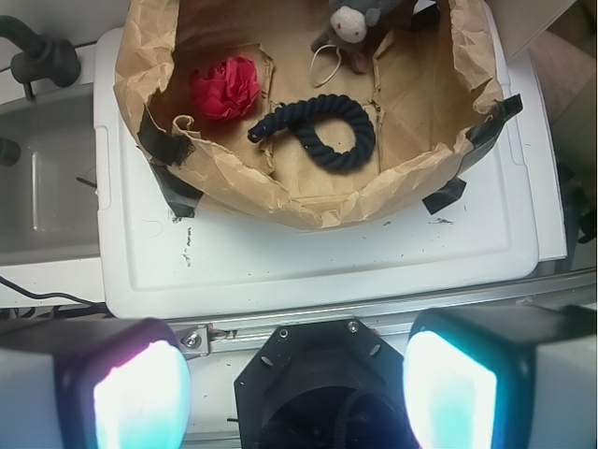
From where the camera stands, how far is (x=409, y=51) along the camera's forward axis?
11.19 inches

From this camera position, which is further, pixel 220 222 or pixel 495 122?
pixel 220 222

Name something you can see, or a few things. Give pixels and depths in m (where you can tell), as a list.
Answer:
- white tray (307, 249): 0.278 m
- gray animal (355, 21): 0.239 m
- black mount (323, 375)

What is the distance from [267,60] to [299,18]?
52 millimetres

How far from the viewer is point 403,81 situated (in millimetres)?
286

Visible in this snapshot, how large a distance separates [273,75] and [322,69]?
48 millimetres

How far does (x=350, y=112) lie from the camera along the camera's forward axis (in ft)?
0.926

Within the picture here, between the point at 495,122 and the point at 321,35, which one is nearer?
the point at 495,122

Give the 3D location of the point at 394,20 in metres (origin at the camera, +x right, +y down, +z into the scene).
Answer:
(0.104, -0.196, 0.276)

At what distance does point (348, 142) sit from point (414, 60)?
0.342 feet

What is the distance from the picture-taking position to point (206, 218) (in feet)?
0.927

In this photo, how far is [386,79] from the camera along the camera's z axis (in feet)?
0.942

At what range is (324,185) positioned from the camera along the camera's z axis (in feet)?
0.920

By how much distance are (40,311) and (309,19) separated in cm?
39.3

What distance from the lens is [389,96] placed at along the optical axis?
11.25 inches

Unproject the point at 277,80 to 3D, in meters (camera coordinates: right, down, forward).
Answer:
(-0.006, -0.140, 0.288)

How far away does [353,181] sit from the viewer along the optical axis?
281 millimetres
